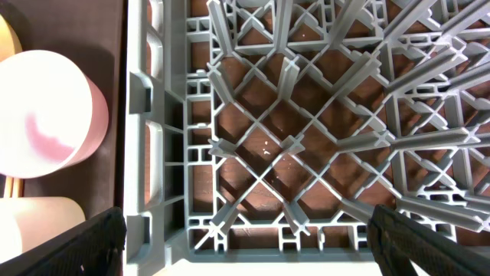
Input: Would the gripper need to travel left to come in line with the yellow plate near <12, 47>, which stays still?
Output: yes
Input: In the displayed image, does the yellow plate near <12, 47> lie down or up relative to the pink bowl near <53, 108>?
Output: up
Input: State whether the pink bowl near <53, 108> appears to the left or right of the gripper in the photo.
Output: left
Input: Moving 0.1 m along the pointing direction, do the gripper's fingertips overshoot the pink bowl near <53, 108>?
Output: no
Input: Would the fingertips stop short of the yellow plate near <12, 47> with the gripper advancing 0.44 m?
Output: no
